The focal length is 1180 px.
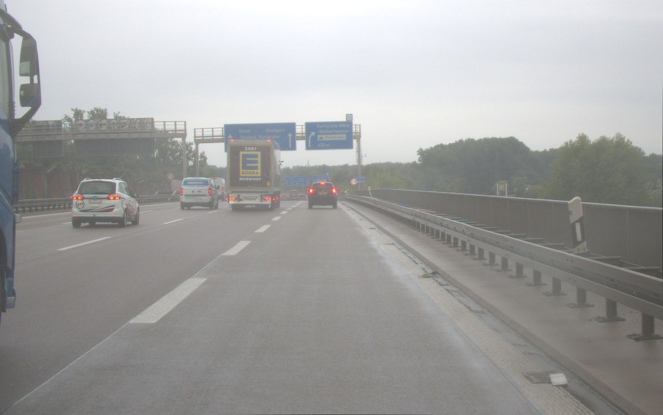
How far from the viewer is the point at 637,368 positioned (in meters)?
9.09

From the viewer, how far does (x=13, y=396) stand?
859 centimetres

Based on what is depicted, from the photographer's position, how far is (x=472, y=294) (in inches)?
611

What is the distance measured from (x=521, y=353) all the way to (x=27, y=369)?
4.27 meters

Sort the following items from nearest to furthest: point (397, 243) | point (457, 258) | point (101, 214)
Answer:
point (457, 258) → point (397, 243) → point (101, 214)

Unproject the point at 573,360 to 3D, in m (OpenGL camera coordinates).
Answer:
(2.00, -1.28, -9.70)

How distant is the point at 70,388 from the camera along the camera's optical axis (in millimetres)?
8994

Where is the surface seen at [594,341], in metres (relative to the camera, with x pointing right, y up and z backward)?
(2.54, -1.31, -11.35)

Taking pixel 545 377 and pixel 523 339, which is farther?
pixel 523 339

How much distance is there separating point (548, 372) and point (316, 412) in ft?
7.86

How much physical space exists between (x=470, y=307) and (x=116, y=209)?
25.4m

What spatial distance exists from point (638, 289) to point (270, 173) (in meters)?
55.9

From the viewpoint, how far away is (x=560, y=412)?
7951 millimetres

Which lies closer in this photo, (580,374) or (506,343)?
(580,374)

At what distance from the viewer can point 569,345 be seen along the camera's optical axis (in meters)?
10.3

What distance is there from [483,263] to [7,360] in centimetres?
1147

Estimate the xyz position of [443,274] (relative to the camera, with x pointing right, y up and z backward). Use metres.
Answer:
(1.89, -1.16, -19.54)

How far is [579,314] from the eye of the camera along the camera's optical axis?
12517 mm

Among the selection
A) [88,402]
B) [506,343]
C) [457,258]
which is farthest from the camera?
[457,258]

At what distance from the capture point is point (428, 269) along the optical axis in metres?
20.5

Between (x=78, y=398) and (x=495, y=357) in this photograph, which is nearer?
(x=78, y=398)

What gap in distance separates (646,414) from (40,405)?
13.4ft

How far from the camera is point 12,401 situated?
27.3 ft
